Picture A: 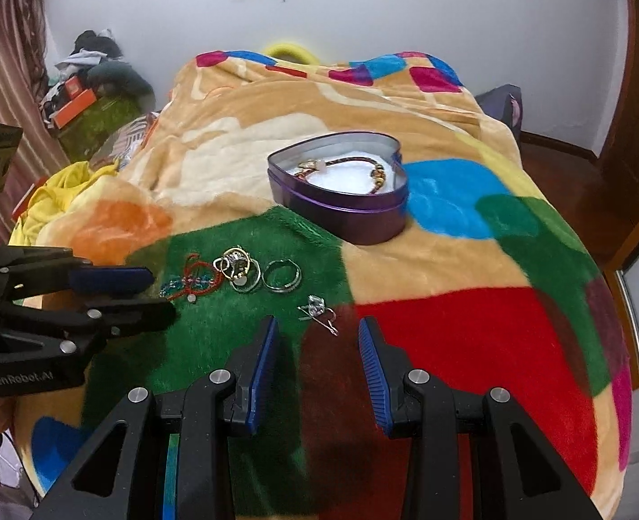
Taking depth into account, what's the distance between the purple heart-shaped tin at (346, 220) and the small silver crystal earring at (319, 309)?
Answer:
roughly 0.054 m
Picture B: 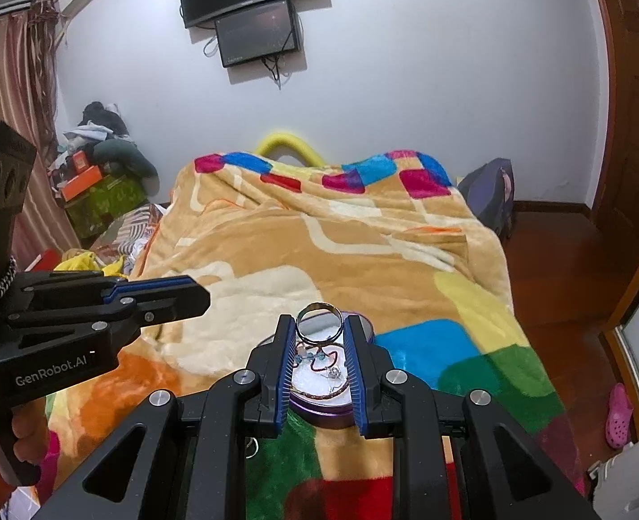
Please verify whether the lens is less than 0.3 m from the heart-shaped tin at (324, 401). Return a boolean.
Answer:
true
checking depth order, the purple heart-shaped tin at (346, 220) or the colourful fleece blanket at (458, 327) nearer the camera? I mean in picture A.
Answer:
the colourful fleece blanket
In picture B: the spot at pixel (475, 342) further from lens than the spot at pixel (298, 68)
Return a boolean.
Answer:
false
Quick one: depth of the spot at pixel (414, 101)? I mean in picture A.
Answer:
roughly 0.482 m
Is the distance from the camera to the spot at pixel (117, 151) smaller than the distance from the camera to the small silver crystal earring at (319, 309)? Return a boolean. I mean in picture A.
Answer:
false
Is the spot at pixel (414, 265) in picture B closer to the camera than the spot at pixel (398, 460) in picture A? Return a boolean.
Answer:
false
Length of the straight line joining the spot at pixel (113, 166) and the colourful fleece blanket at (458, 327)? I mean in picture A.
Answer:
roughly 0.800 m
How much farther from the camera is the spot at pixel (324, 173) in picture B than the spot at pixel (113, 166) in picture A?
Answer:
0.229 m
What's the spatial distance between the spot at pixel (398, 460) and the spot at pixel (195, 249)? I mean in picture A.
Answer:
roughly 0.172 m
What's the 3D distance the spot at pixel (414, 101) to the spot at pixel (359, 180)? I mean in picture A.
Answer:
roughly 0.442 m
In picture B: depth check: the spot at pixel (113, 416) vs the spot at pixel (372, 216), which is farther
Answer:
the spot at pixel (372, 216)
